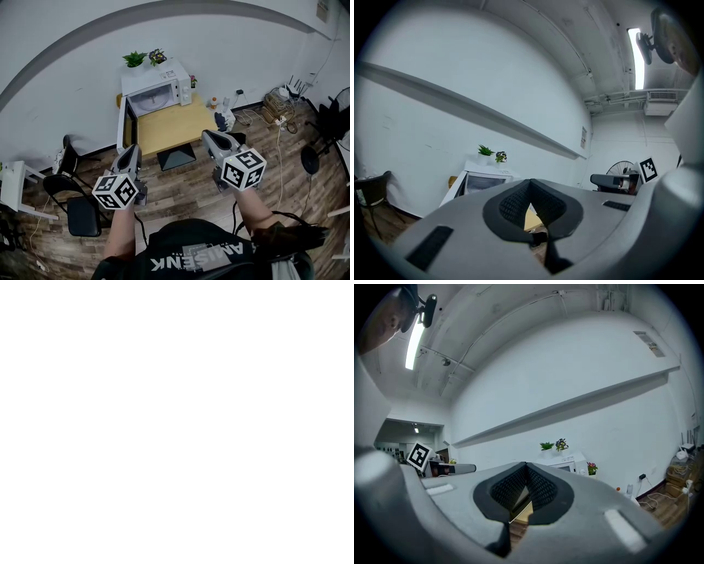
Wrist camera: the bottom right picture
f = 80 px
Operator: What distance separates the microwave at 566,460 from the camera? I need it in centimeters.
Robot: 56.2
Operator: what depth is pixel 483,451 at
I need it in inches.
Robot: 56.3
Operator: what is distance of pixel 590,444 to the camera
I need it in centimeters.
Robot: 72.4
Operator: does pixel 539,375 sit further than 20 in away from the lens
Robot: Yep.
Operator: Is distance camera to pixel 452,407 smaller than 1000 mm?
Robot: Nope.
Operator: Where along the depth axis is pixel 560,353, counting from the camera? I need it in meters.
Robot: 0.792
